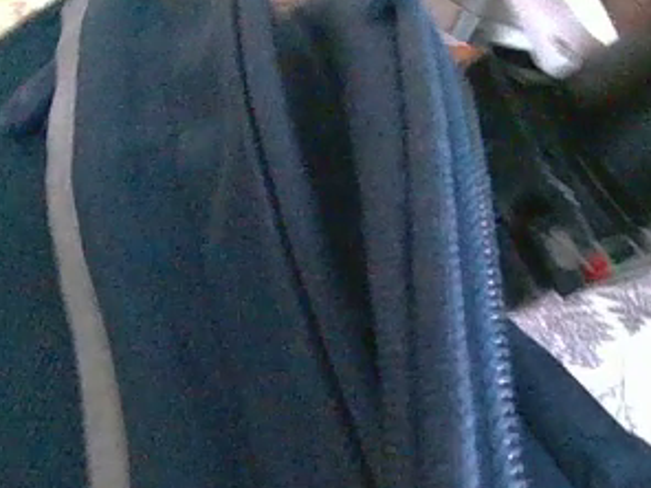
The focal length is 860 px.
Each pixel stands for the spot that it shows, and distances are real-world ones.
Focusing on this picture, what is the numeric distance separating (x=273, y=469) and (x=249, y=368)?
1.5 cm

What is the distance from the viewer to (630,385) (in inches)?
15.77

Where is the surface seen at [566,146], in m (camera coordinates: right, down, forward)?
(0.065, -0.026, 0.228)

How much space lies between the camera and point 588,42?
0.824 feet

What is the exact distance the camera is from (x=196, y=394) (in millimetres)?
128

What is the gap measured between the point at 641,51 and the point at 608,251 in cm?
5.2

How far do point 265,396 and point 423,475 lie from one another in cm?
5.0

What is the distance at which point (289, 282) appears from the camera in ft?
0.357

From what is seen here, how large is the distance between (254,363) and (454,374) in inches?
2.03

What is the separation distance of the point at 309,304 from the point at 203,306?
0.099 feet

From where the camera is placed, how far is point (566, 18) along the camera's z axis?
0.256 metres

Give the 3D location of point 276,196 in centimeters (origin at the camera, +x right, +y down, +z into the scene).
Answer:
(-0.6, -0.6, 11.5)

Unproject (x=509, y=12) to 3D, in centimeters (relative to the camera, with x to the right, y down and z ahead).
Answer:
(5.4, -6.7, 25.3)

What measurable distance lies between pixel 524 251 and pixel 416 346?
16.2cm

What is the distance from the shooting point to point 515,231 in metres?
0.225

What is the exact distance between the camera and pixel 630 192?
0.731ft

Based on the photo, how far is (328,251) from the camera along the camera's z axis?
4.11 inches

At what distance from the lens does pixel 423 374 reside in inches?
2.78
